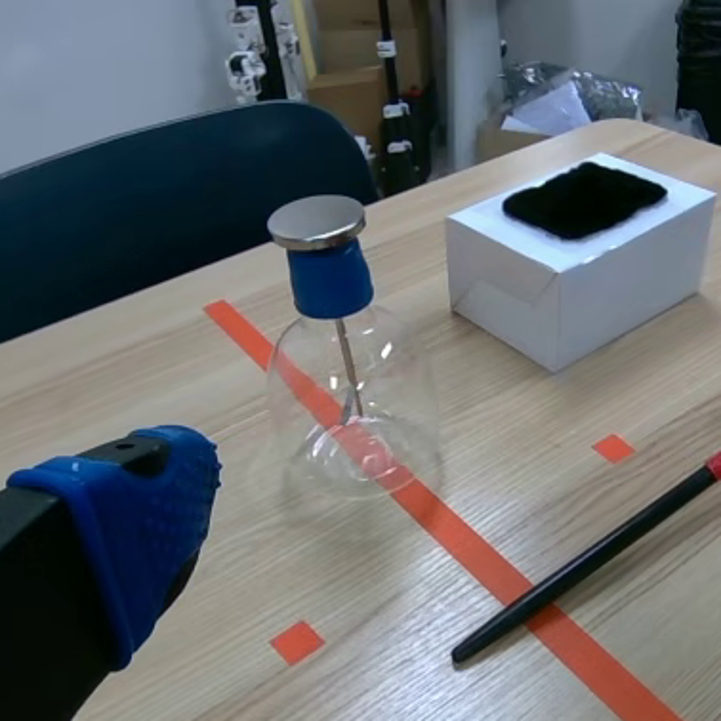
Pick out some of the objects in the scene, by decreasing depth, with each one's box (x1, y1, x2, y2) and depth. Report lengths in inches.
1. cardboard box: [477, 114, 547, 162]; 90.2 in
2. cardboard box: [319, 29, 433, 92]; 89.3 in
3. cardboard box: [307, 65, 387, 153]; 87.7 in
4. white plastic holder: [227, 50, 265, 105]; 68.4 in
5. white box: [446, 154, 715, 370]; 18.5 in
6. clear glass flask: [267, 196, 441, 498]; 15.2 in

